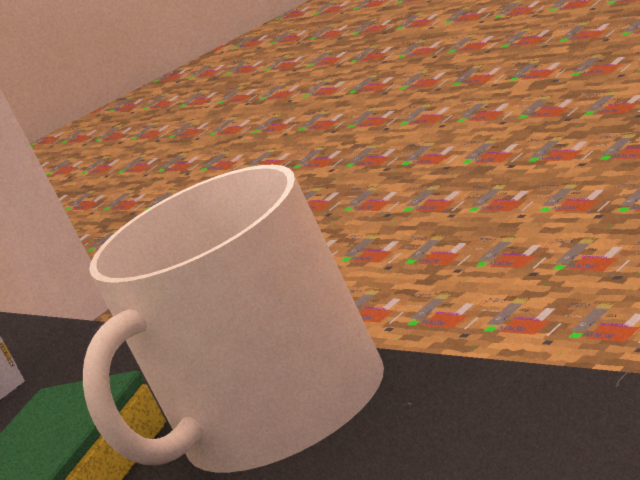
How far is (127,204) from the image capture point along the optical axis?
11.392 feet

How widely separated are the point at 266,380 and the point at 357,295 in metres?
1.91

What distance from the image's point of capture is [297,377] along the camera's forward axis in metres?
0.67

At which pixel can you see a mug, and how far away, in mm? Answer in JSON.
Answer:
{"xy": [230, 325], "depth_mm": 658}

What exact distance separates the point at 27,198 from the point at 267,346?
2253 mm

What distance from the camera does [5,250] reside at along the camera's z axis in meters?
2.84

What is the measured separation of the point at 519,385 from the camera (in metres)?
0.65

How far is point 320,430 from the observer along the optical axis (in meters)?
0.68

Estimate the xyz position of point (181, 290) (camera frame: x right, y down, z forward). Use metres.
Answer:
(-0.051, 0.019, 0.653)

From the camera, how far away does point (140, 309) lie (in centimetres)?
66.3

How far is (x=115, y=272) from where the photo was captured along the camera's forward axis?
0.71 metres

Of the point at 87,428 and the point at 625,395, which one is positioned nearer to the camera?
the point at 625,395

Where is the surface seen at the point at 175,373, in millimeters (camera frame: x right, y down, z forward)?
(-55, 51, 673)

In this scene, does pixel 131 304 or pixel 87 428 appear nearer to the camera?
pixel 131 304

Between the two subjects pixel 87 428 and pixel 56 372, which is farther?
pixel 56 372

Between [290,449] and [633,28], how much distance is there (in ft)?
8.39

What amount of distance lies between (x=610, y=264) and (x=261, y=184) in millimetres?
1648

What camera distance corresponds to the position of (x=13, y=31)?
418.7 cm
